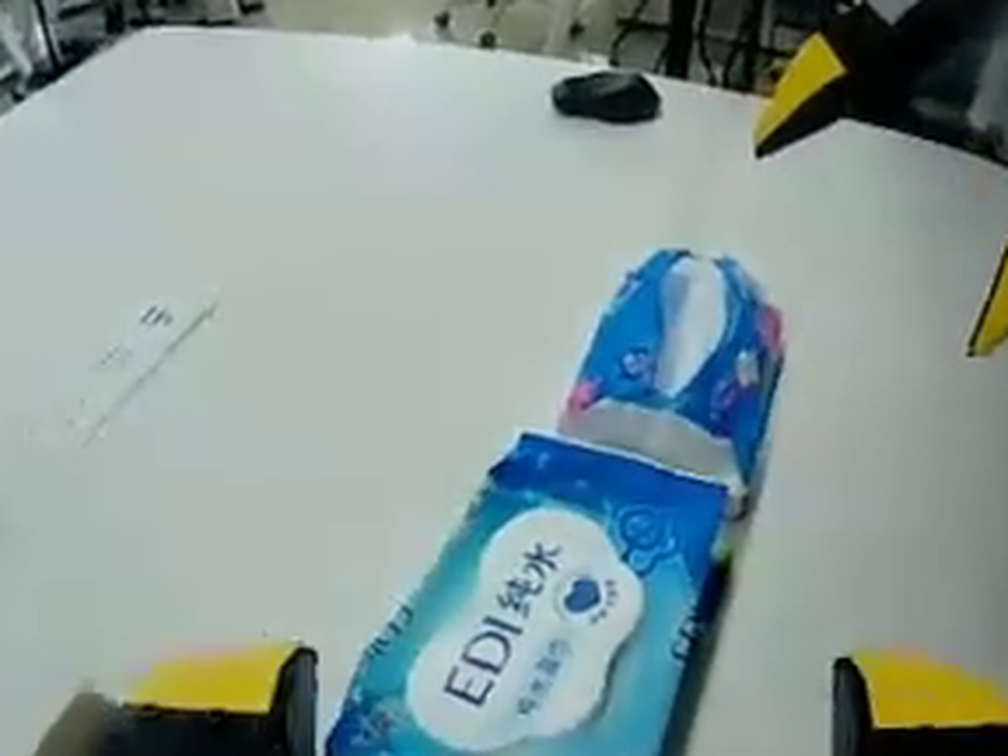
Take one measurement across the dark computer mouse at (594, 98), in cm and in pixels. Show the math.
True size ~ 9.7 cm
Opposite edges: (554, 98), (659, 98)
Apparent size = 659 - 554 = 105 px
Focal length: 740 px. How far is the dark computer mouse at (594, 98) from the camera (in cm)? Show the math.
Depth = focal length * true size / apparent size = 740 * 9.7 / 105 = 68.4 cm
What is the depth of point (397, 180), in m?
0.576
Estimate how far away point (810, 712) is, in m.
0.275
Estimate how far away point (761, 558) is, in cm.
33.5
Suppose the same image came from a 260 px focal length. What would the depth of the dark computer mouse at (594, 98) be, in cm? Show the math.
Depth = focal length * true size / apparent size = 260 * 9.7 / 105 = 24.0 cm
